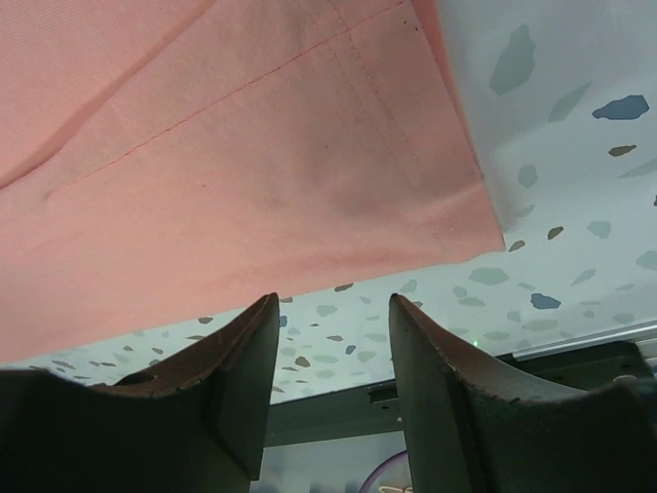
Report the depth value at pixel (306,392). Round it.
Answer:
37 centimeters.
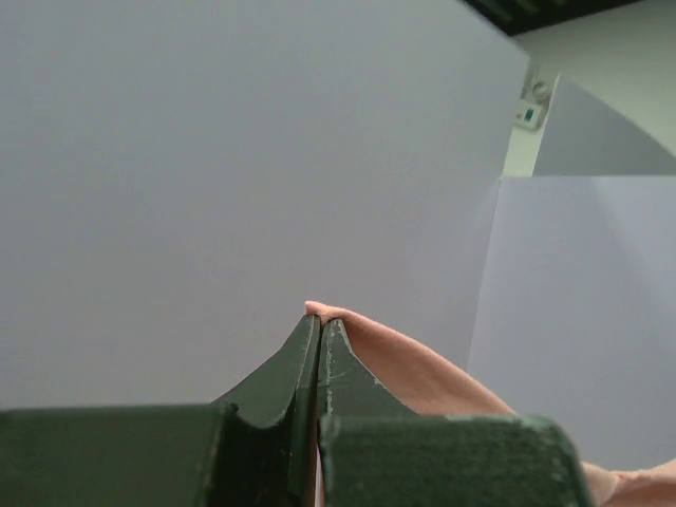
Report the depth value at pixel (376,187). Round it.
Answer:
72 centimeters.
